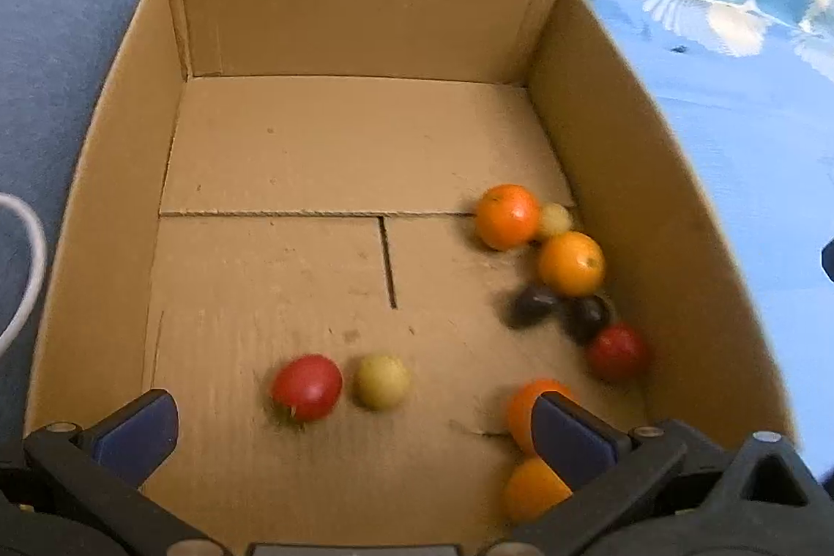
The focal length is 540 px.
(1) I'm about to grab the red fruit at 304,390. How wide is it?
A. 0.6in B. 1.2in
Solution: B
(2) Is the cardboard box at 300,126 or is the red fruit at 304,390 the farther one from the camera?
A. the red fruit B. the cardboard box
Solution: B
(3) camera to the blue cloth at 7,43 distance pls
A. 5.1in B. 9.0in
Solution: B
